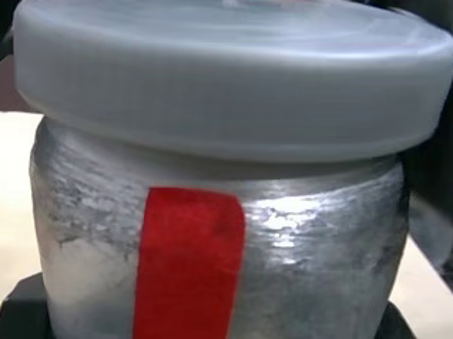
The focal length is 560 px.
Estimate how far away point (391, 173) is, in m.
0.062
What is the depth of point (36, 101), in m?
0.061
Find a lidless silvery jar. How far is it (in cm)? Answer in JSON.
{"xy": [272, 108], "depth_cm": 5.2}
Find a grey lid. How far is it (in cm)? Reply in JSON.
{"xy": [123, 76], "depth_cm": 5.4}
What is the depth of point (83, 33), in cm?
5.4
